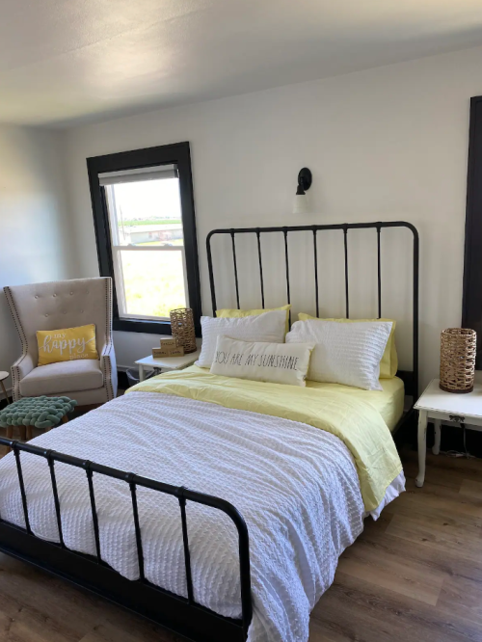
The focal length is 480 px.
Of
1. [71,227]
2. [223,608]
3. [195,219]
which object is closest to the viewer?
[223,608]

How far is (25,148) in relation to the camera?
3854 mm

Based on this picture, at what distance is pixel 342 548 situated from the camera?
1.84 m

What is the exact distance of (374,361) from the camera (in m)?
2.63

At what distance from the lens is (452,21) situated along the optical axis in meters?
2.10

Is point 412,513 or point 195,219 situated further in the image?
point 195,219

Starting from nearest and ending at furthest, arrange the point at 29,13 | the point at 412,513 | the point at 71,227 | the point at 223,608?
the point at 223,608 < the point at 29,13 < the point at 412,513 < the point at 71,227

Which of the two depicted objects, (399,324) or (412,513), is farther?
(399,324)

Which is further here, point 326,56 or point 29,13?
point 326,56

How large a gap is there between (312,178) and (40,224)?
7.72 ft

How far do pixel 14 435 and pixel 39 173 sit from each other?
6.98ft

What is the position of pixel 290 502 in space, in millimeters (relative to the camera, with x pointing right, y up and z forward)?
(168, -617, 1612)

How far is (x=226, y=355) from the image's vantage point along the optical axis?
9.42 feet

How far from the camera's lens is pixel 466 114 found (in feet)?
8.36

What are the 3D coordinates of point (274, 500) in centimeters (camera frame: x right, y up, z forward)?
(11, -60, 159)

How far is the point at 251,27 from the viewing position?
6.70ft

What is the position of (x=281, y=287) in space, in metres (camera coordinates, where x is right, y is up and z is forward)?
(0.28, 0.23, 3.35)

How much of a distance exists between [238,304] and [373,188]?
1235mm

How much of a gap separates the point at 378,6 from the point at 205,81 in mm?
1198

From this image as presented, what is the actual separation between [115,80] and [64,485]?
217cm

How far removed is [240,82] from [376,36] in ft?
3.02

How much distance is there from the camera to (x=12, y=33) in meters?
1.97

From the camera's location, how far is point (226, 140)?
3.34 meters
